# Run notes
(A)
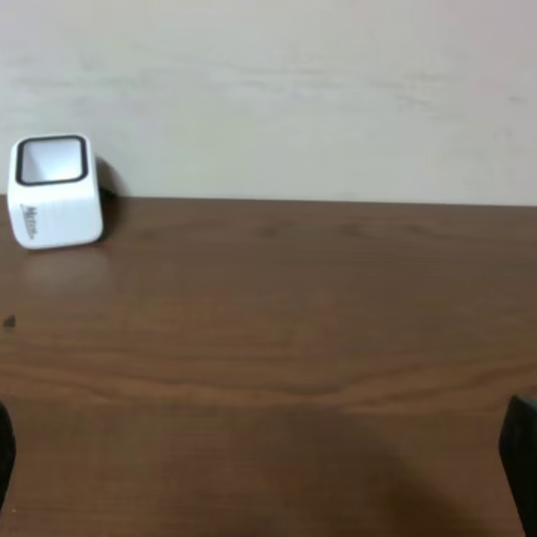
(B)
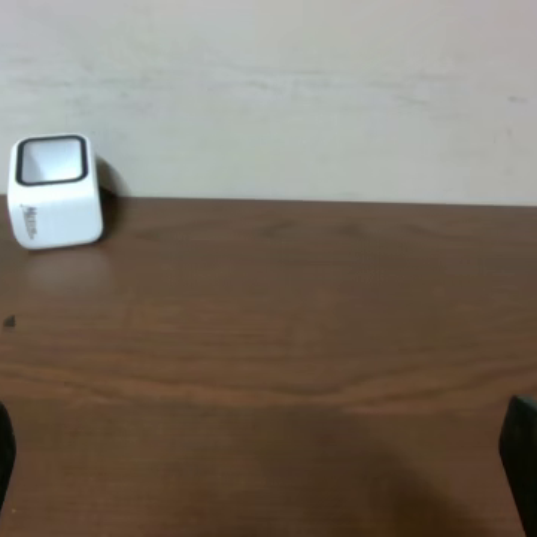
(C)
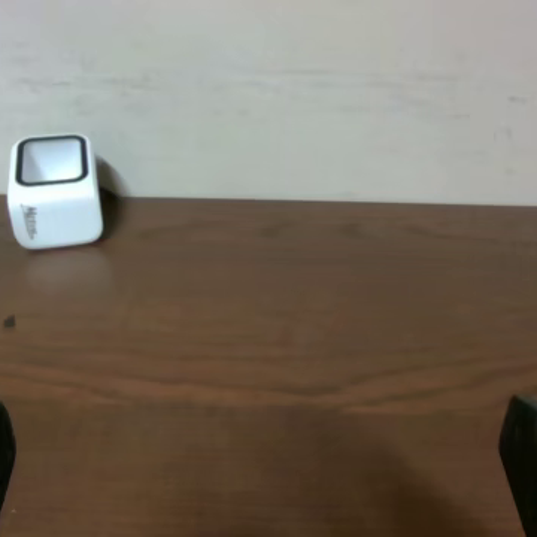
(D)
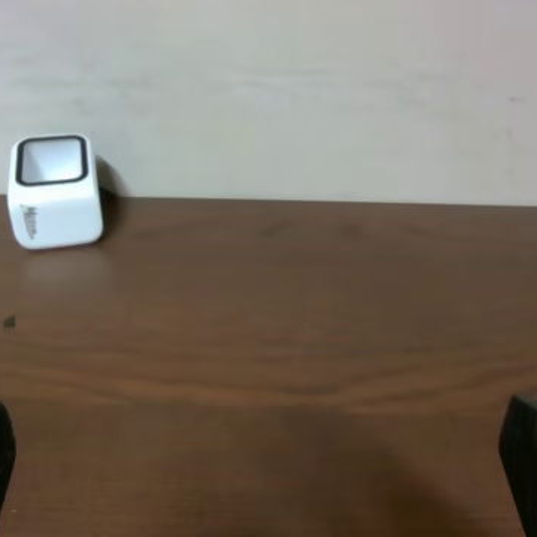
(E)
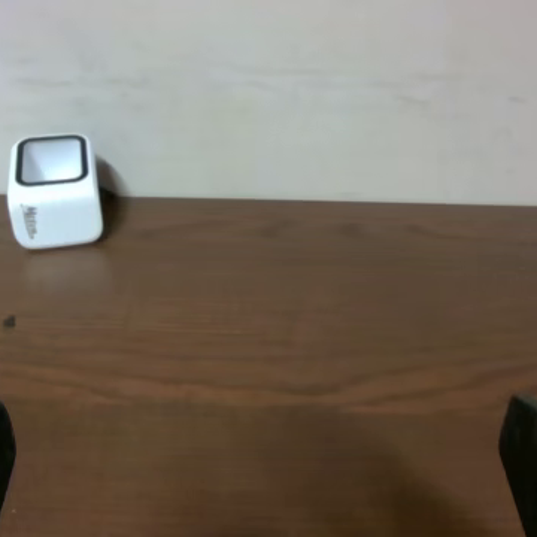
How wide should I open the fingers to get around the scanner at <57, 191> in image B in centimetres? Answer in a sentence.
I'd say 8.7cm.
